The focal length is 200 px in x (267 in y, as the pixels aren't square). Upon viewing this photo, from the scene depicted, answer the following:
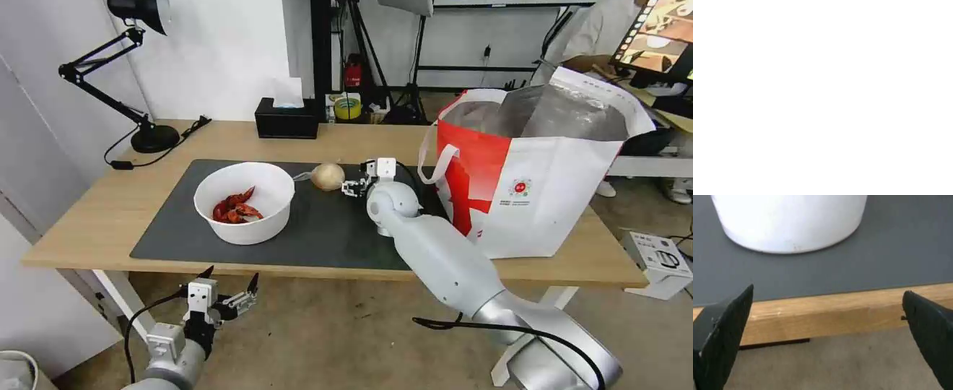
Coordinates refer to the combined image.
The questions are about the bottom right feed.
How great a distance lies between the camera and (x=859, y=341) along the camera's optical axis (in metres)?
1.173

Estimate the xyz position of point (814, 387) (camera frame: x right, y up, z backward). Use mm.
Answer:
(-42, -361, -987)

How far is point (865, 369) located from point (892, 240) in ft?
2.975

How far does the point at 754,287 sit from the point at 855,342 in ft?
3.449

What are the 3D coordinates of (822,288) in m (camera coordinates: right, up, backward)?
(-0.001, 0.003, -0.175)

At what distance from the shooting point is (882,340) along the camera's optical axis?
1180 millimetres

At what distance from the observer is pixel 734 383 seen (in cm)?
100.0

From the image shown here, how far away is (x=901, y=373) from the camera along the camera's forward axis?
1044 millimetres

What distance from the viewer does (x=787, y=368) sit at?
105.9 cm

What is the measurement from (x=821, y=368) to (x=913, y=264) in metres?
0.925

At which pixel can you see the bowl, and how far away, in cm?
[788,196], 16.7 cm

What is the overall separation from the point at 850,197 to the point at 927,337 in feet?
0.421

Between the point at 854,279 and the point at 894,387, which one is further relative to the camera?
the point at 894,387

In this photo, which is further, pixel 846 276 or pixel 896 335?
pixel 896 335

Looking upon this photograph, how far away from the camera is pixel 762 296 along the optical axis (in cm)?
16.6

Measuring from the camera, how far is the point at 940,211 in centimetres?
28.4

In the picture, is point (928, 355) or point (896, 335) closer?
point (928, 355)

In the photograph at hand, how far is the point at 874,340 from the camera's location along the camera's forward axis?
46.57 inches
